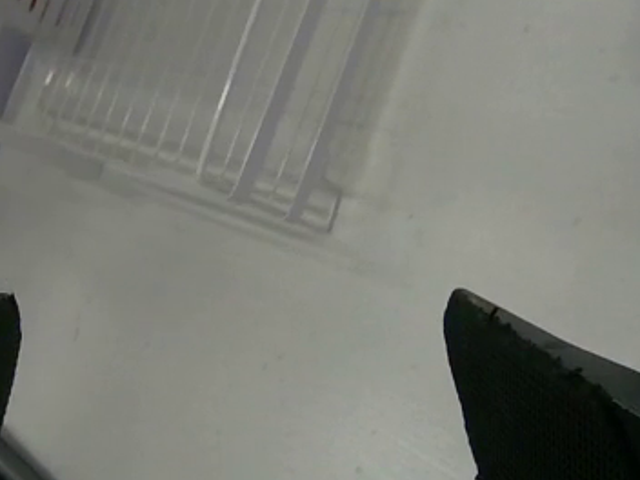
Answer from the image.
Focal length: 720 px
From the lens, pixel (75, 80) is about 0.729 metres away.
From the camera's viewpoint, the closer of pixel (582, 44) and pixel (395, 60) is pixel (582, 44).
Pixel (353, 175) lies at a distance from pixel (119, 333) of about 0.251 metres.
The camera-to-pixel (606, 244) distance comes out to 0.403 metres.
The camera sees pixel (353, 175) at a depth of 0.505 metres.
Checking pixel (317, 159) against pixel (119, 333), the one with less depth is pixel (317, 159).
